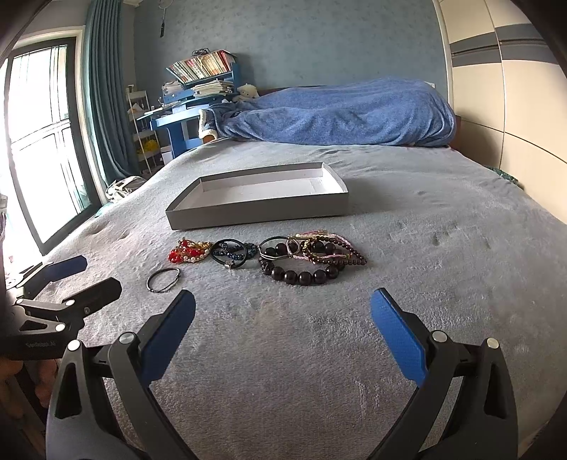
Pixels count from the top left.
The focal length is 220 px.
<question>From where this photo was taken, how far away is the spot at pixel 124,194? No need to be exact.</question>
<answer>135 cm</answer>
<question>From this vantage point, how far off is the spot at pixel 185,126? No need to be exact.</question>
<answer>190 cm</answer>
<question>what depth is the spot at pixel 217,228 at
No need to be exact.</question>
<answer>33 cm</answer>
